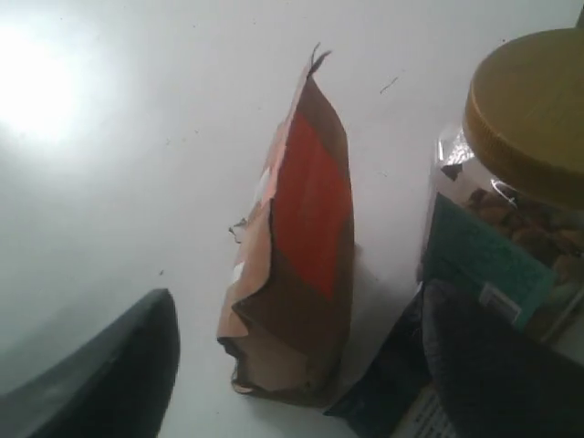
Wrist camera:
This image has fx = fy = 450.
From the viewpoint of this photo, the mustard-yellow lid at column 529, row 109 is eighteen centimetres away.
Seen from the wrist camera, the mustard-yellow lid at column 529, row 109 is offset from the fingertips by nine centimetres to the right.
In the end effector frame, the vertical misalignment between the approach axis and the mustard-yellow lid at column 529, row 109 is four centimetres up.
